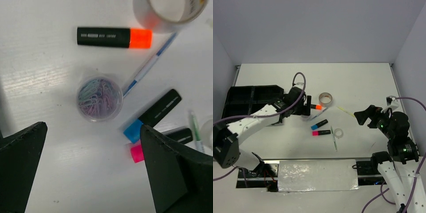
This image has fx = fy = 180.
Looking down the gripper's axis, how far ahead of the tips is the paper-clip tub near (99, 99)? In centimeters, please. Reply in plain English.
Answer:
About 7.0 centimetres, forward only.
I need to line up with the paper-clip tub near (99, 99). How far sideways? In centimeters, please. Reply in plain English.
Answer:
I'd say 0.6 centimetres right.
